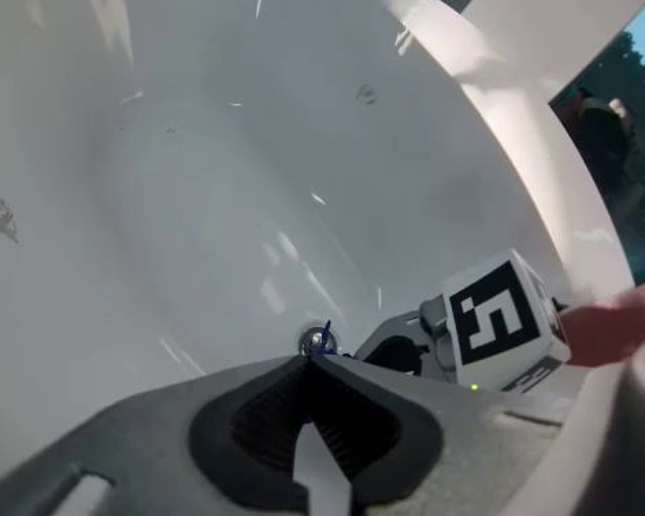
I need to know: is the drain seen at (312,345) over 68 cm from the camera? No.
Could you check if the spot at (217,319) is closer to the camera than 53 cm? Yes.
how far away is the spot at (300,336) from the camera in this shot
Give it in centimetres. 32.7
